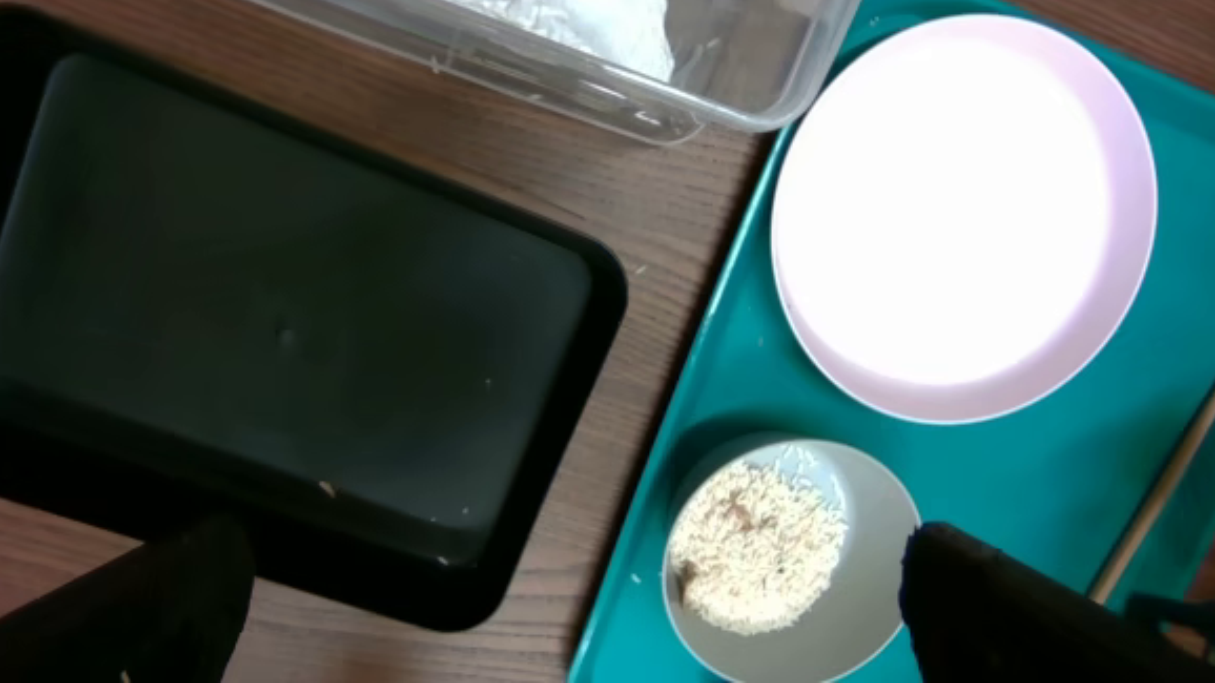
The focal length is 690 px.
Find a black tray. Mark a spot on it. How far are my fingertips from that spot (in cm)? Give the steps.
Where the fingertips would meet: at (573, 548), depth ≈ 9.5 cm
Black tray: at (244, 326), depth ≈ 30.9 cm
Ahead = object depth - fingertip depth = 30.9 - 9.5 = 21.4 cm
Right of the fingertips ≈ -15.1 cm
Down from the fingertips ≈ -2.5 cm
Distance = √(ahead² + right² + down²) = √(21.4² + (-15.1)² + (-2.5)²) = 26.3 cm
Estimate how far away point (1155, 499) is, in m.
0.366
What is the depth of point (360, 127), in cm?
30.1
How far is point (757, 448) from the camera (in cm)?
31.8
